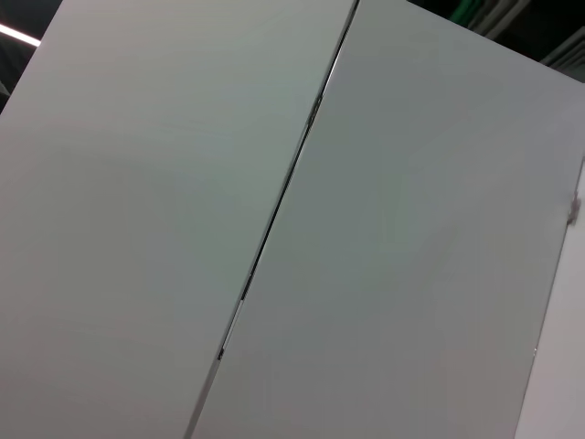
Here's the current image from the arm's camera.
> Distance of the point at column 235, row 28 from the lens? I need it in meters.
0.798 meters.
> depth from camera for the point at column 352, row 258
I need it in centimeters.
72.9 centimeters.
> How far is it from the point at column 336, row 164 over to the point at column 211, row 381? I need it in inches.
12.8 inches.
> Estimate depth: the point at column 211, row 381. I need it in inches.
26.6 inches.
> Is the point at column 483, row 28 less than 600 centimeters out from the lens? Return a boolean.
True
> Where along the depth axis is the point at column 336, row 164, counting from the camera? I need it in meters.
0.758 meters.
